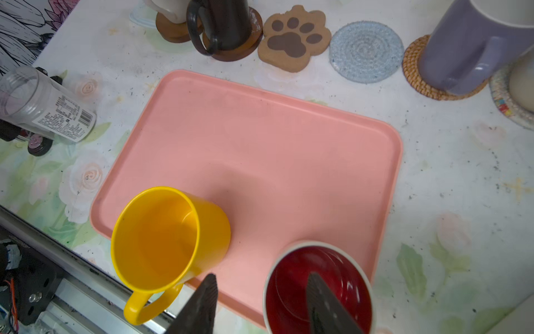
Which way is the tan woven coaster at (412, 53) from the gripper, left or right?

right

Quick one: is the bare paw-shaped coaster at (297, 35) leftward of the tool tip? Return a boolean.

false

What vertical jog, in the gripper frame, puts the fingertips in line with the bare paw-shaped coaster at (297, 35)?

up 14.1 cm

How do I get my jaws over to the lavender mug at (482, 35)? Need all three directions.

right 21.3 cm; up 12.0 cm; forward 15.9 cm

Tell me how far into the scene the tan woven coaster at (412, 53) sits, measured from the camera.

27.3 cm

